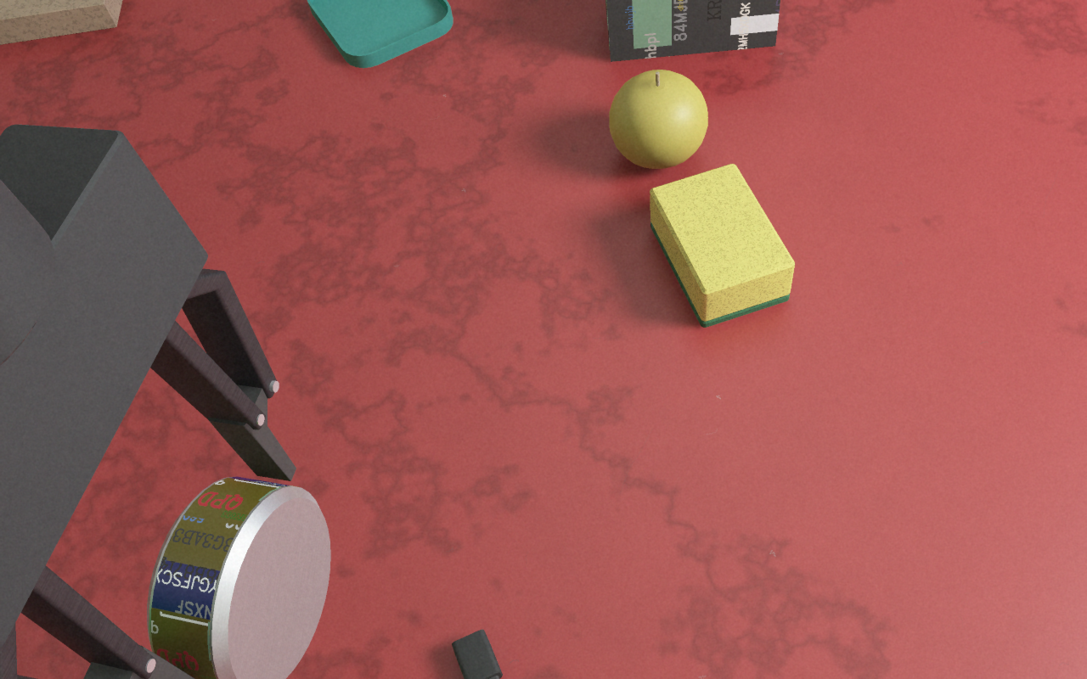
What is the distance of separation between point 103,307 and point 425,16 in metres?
0.600

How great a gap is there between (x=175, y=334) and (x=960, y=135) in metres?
0.567

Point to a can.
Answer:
(240, 581)

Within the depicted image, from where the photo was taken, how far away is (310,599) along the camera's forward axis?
43.0 centimetres

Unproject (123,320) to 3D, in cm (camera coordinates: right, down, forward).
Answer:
(-12.1, -0.6, 29.4)

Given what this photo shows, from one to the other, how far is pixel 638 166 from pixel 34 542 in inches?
20.46

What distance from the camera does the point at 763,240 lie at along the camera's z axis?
0.619m

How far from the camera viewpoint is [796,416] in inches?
23.31

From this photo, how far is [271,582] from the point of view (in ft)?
1.303

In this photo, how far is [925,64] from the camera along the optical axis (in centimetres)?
74.3

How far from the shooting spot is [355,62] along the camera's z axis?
0.802 meters

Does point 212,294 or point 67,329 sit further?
point 212,294

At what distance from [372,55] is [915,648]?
572mm

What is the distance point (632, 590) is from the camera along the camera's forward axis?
0.544 meters

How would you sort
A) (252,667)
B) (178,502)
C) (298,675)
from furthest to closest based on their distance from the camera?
1. (178,502)
2. (298,675)
3. (252,667)

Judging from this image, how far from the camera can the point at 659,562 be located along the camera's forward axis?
551mm

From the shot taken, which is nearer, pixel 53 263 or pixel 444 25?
pixel 53 263

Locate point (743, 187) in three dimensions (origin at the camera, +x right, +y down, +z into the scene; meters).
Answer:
(0.127, -0.097, 0.645)
